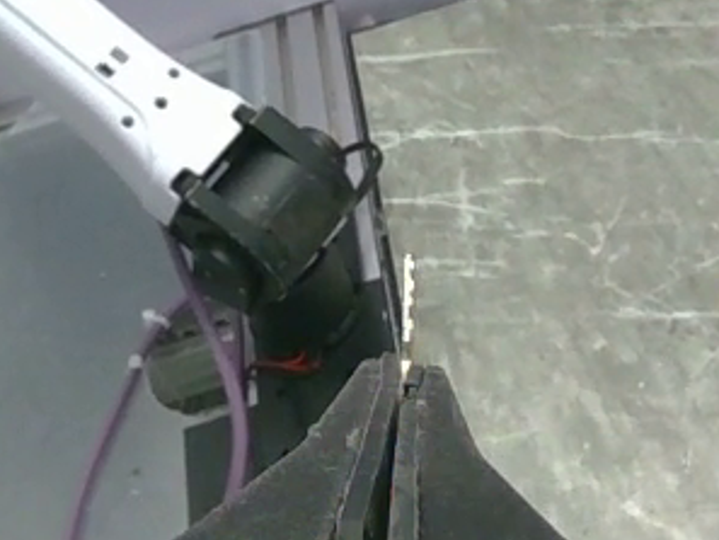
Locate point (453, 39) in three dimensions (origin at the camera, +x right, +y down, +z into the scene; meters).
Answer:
(0.069, -0.166, 0.753)

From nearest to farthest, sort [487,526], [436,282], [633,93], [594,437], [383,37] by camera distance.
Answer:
[487,526] → [594,437] → [436,282] → [633,93] → [383,37]

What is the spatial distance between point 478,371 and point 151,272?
23.7cm

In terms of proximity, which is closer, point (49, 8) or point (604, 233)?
point (49, 8)

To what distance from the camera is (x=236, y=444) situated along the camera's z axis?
22.93 inches

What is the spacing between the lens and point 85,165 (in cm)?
78.0

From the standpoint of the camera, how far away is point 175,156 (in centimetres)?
50.4

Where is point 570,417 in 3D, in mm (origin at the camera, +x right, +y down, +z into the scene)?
(111, 77, 547)

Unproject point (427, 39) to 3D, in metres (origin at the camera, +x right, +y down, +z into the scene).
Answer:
(0.051, -0.167, 0.761)

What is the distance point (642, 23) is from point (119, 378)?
1.367 ft

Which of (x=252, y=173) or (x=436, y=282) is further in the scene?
(x=436, y=282)

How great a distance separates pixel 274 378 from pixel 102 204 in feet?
0.721

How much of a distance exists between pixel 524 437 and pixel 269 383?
0.151 m

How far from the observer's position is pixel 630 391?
545mm

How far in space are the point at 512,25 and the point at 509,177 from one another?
0.145 metres

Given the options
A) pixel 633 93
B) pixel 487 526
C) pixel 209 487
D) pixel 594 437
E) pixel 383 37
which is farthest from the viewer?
pixel 383 37

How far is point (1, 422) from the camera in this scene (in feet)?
2.158

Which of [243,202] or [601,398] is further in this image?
[601,398]

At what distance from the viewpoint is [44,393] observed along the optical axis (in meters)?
0.661

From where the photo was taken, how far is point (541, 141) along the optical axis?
668 millimetres

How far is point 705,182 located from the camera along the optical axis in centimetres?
61.2

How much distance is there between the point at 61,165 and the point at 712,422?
1.648 feet

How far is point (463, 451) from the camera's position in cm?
10.5
